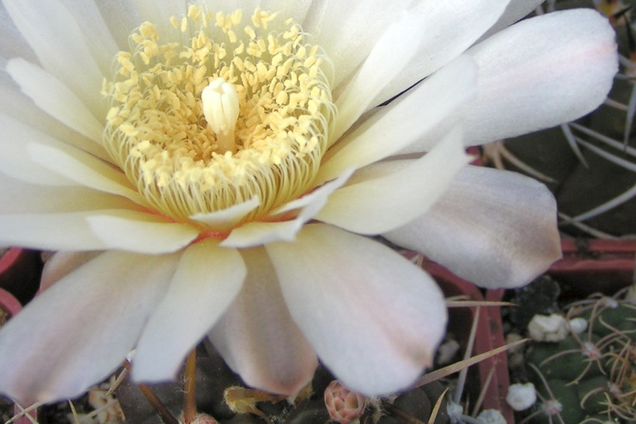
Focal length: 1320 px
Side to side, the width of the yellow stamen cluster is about 0.9in.
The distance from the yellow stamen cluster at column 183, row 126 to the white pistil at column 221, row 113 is 0.3in.
